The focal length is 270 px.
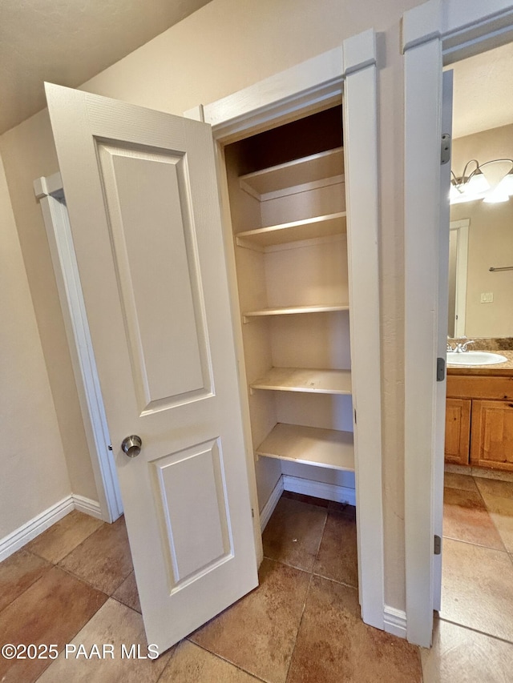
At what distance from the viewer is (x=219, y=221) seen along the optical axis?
1.08 m

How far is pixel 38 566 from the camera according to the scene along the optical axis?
1598mm

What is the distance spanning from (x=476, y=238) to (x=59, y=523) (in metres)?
3.68

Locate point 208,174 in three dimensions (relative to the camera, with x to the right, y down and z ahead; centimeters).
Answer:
(-19, -64, 104)

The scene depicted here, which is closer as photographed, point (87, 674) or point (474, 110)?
point (87, 674)

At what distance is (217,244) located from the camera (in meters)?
1.08

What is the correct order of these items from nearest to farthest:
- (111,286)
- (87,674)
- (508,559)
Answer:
1. (111,286)
2. (87,674)
3. (508,559)

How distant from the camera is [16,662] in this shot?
3.77 ft

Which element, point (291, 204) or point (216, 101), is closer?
point (216, 101)

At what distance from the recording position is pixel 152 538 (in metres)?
1.06

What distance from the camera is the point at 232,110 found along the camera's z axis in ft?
3.31

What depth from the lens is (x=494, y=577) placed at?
132cm

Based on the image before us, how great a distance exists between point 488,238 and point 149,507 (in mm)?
2728

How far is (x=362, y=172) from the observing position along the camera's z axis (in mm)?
878

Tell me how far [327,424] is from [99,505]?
169 cm

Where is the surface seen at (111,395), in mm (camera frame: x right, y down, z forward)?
(-503, 187, 943)

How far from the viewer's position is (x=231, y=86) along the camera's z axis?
101cm

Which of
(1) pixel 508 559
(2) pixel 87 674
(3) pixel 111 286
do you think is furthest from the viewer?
(1) pixel 508 559

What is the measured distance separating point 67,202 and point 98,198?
0.30ft

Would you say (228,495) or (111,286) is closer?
(111,286)

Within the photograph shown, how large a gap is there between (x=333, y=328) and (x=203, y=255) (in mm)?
955

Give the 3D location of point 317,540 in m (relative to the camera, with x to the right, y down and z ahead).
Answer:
(0.37, 1.19, 1.62)

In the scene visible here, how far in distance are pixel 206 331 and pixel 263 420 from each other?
89 cm
